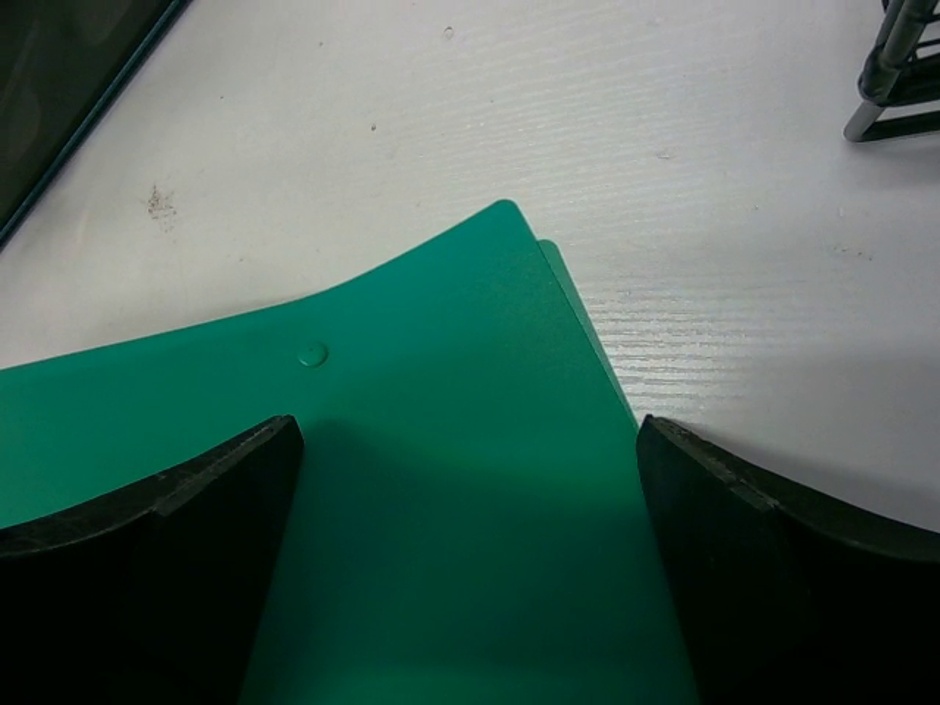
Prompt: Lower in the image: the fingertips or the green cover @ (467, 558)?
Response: the green cover @ (467, 558)

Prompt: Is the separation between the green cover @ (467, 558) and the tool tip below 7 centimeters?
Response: yes

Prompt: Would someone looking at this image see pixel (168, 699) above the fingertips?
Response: no

